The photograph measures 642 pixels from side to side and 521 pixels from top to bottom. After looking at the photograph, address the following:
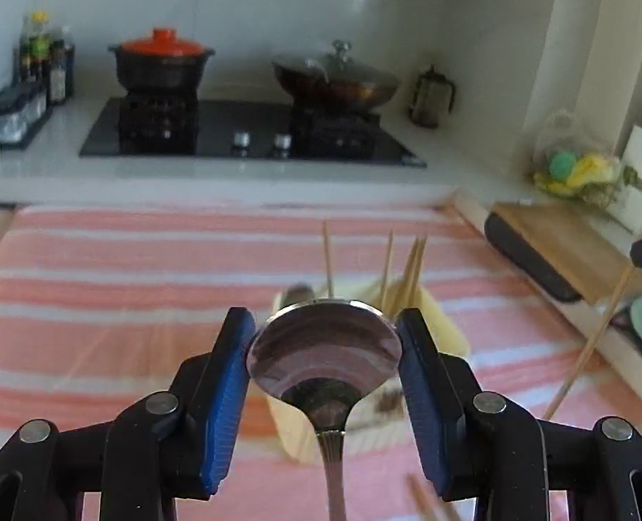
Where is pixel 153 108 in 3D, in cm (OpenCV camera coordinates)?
(-37.3, -32.9, 87.7)

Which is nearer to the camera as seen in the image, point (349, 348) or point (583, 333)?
point (349, 348)

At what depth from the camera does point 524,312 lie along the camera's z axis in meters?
0.654

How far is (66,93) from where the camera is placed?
38.10 inches

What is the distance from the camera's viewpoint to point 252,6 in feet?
3.550

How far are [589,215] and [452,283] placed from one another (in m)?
0.519

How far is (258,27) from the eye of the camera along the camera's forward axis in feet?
3.692

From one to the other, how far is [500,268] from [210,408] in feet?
2.508

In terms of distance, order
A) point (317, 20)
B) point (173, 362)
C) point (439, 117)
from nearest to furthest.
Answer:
point (173, 362) < point (317, 20) < point (439, 117)

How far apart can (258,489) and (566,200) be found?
952 mm

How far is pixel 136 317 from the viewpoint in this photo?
0.507m

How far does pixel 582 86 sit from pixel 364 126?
627 mm

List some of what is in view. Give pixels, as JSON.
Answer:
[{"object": "holder", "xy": [439, 321]}]

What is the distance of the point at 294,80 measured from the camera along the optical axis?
925 mm

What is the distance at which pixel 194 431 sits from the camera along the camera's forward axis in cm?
7.4

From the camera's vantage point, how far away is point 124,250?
609 mm

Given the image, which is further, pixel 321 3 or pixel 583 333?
pixel 321 3

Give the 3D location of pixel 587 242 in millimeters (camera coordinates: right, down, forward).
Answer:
(519, -21, 740)
